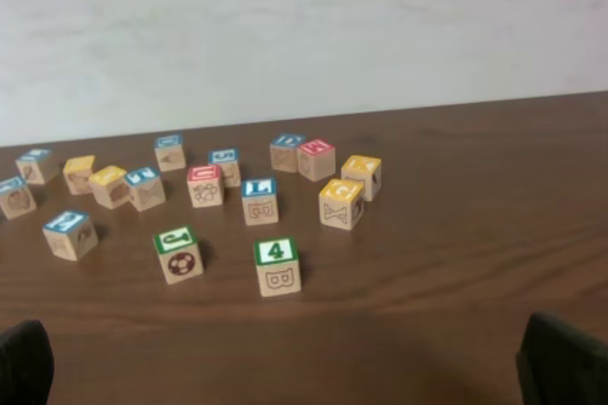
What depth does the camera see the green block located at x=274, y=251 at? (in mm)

333mm

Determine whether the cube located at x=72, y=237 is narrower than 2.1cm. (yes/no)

no

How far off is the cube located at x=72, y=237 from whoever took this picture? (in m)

0.391m

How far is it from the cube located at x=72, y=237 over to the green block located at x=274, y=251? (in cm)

18.1cm

